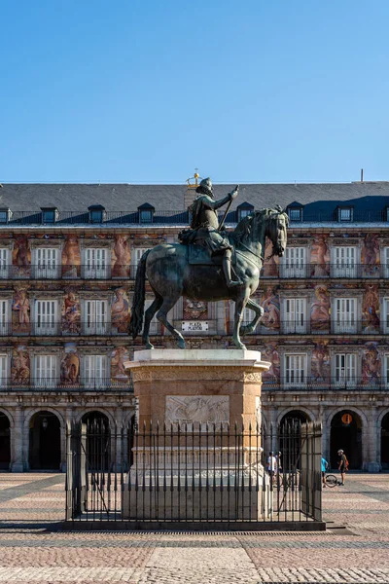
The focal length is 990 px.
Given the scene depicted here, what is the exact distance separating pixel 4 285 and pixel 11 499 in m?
27.3

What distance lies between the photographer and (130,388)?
5184cm

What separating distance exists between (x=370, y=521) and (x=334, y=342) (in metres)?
32.9

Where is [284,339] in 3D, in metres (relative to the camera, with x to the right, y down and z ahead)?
(4.71, 2.47, 52.03)

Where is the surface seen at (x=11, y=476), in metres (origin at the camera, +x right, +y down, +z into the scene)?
(-8.38, 8.42, 45.38)

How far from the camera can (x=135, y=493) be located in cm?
1655

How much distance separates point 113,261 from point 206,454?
36375mm

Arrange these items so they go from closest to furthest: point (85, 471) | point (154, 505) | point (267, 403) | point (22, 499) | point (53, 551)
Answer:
point (53, 551) < point (154, 505) < point (85, 471) < point (22, 499) < point (267, 403)

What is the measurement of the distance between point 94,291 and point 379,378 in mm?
15608

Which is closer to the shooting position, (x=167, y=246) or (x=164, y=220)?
(x=167, y=246)

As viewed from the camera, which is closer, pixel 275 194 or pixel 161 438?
pixel 161 438

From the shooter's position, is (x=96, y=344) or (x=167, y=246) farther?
(x=96, y=344)

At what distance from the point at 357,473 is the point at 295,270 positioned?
11.2 meters

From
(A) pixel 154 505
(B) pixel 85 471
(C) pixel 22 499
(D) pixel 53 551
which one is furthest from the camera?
(C) pixel 22 499

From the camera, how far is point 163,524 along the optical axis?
16.0 metres

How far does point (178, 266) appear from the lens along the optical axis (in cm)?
1766

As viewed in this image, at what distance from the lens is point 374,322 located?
52156mm

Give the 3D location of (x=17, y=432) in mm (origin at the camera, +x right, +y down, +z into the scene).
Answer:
(-9251, 7325, 51750)

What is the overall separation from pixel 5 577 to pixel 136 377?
6.28m

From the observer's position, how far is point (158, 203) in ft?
182

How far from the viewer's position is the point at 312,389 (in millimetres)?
51281

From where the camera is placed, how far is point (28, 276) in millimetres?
52469

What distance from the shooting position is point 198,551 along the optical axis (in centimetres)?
1361
